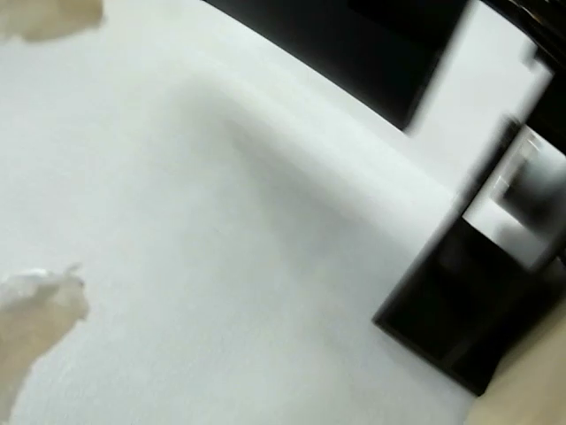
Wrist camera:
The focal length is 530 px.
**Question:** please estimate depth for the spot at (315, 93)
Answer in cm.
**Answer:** That's 68 centimeters.

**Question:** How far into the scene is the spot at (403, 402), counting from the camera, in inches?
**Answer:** Maybe 16 inches.

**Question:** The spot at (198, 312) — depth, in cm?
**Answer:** 42 centimeters, roughly.

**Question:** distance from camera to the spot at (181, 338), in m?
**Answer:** That's 0.40 meters.

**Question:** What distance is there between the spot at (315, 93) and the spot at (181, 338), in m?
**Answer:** ~0.40 meters

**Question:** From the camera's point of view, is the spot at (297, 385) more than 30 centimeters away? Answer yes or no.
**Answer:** yes

